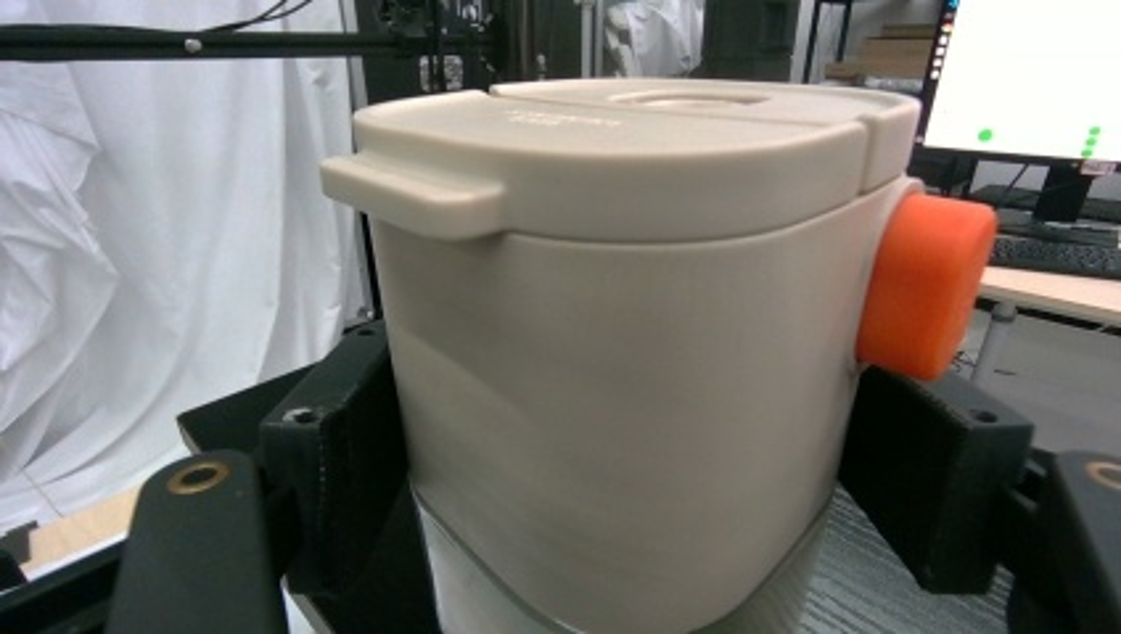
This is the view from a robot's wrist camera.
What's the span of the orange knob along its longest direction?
2.0 cm
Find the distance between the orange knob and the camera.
6.3 cm
